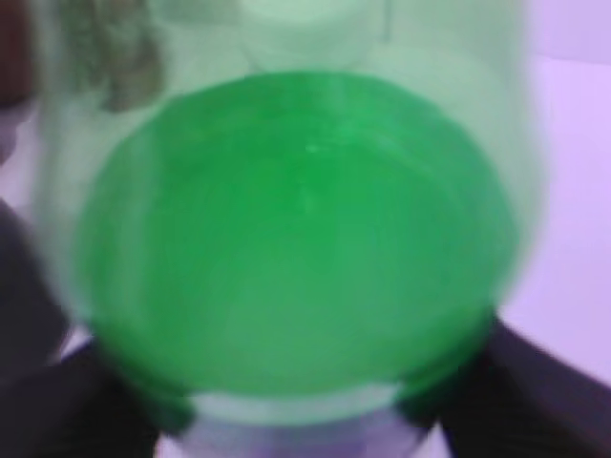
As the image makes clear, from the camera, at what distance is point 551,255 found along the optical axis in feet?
0.750

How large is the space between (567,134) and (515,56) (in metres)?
0.086

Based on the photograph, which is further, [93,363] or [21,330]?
[21,330]

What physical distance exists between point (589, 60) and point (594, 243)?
6.16 inches

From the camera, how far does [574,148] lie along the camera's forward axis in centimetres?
27.0

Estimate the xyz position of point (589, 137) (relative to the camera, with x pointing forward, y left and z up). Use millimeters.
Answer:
(274, -164, 43)

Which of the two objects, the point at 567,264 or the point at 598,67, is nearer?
the point at 567,264

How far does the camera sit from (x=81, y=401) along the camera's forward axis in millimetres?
67

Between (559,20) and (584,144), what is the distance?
0.432ft

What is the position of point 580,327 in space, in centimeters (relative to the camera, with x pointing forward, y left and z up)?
(20.5, -11.9, -5.1)

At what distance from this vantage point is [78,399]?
68mm

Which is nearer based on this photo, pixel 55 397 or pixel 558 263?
pixel 55 397

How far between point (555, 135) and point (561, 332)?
0.415ft

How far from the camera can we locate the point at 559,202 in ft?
0.812

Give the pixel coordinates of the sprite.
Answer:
[297, 239]

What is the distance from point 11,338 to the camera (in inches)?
7.12

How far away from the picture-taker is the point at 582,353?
19.9cm

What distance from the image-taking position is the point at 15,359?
18.5 cm
